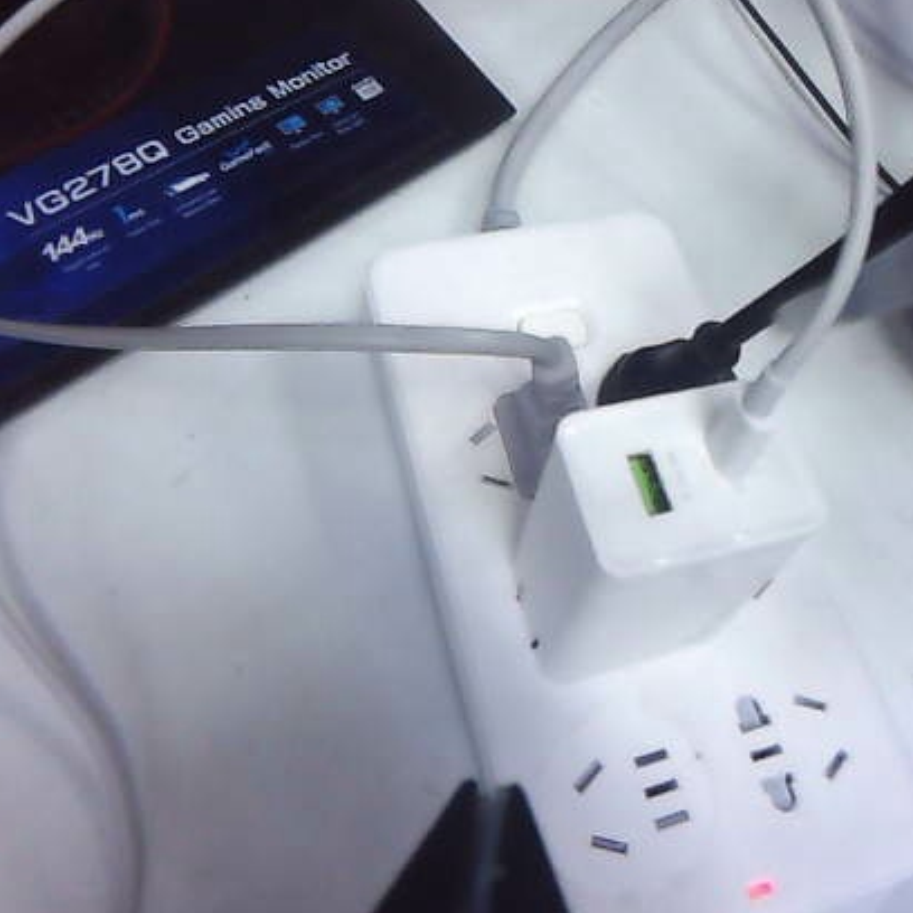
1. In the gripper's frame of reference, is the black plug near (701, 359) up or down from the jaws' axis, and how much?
The gripper's vertical error to the black plug near (701, 359), expressed in its own frame, is 23 mm down.
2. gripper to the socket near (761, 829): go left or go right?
To reach the socket near (761, 829), the hand has to go right.
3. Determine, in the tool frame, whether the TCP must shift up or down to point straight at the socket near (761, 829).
For pointing at the socket near (761, 829), the required vertical shift in the gripper's frame is down.
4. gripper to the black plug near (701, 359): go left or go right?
To reach the black plug near (701, 359), the hand has to go right.
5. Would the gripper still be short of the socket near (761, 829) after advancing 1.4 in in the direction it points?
yes
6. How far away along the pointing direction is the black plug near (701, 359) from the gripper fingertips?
The along-axis distance from the fingertips to the black plug near (701, 359) works out to 131 mm.
